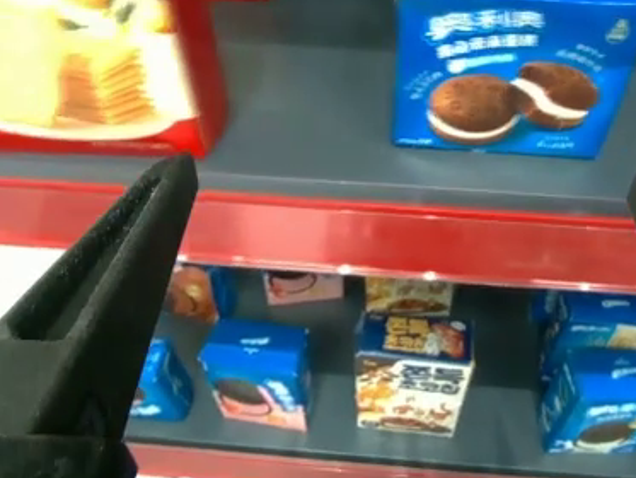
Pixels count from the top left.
Query: From where this photo was taken, how far away is the cracker box at (415, 350)?
Result: 0.505 metres.
Query: How wide is the cracker box at (415, 350), for grasping purposes?
Result: 0.106 metres.
Query: Need depth of the blue cookie box at (616, 384) from the camera.
Result: 0.510 metres.
